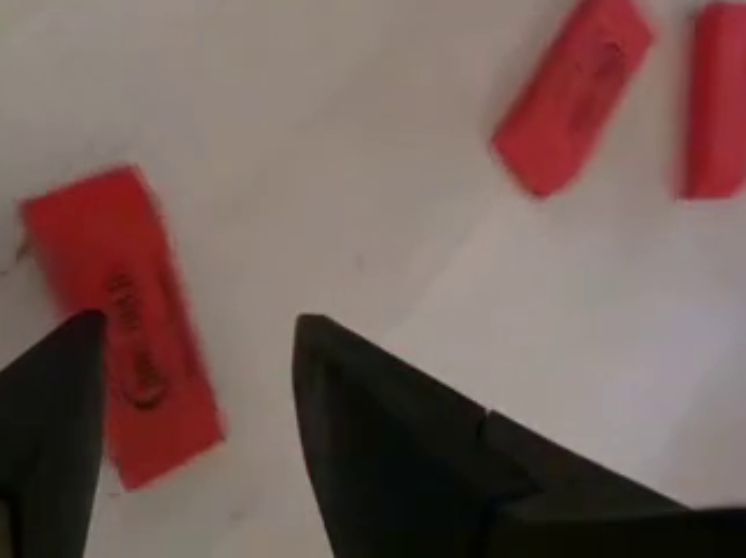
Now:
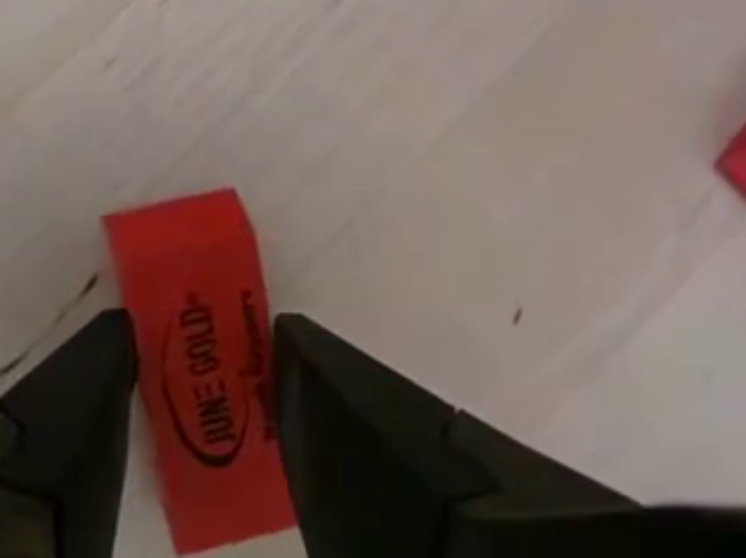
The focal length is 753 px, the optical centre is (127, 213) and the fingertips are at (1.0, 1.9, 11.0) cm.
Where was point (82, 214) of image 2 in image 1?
[3, 189]
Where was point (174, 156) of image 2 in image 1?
[84, 133]
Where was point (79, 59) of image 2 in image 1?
[8, 39]
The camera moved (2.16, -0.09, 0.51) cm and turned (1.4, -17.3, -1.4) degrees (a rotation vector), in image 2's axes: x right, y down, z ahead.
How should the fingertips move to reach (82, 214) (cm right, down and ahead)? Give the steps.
Same point in image 1: (3, 189)
Lens distortion: small
With the camera's turn undone = (3, 189) rotated by (-1.4, 17.3, 1.4) degrees = (233, 207)
Parallax in x = 233 - 82 = 151 px
Pixels from centre = 233 - 127 = 106 px
Depth = (focal length · move right - pixels from centre · move ahead) / parallax = (753 · 2.16 - 106 · 0.51) / 151 = (1626.48 - 54.06) / 151 = 1572.42 / 151 = 10.4 cm
Right of the camera = (x - centre x) · depth / focal length = (82 - 127) · 10.4 / 753 = -0.6 cm
Down from the camera = (y - centre y) · depth / focal length = (214 - 213) · 10.4 / 753 = 0.0 cm
Offset = (right, down, depth) - fingertips = (-0.6, 0.0, 10.4) - (1.0, 1.9, 11.0) = (-1.6, -1.9, -0.6) cm
Between the fingers? no
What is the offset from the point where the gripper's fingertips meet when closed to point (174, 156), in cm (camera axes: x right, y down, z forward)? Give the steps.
Same point in image 1: (84, 133)
Lens distortion: small
With the camera's turn undone = (84, 133) rotated by (-1.4, 17.3, 1.4) degrees = (317, 151)
Parallax in x = 317 - 174 = 143 px
Pixels from centre = 317 - 127 = 190 px
Depth = (focal length · move right - pixels from centre · move ahead) / parallax = (753 · 2.16 - 190 · 0.51) / 143 = (1626.48 - 96.9) / 143 = 1529.58 / 143 = 10.7 cm
Right of the camera = (x - centre x) · depth / focal length = (174 - 127) · 10.7 / 753 = 0.7 cm
Down from the camera = (y - centre y) · depth / focal length = (156 - 213) · 10.7 / 753 = -0.8 cm
Offset = (right, down, depth) - fingertips = (0.7, -0.8, 10.7) - (1.0, 1.9, 11.0) = (-0.3, -2.7, -0.3) cm
Between the fingers? no
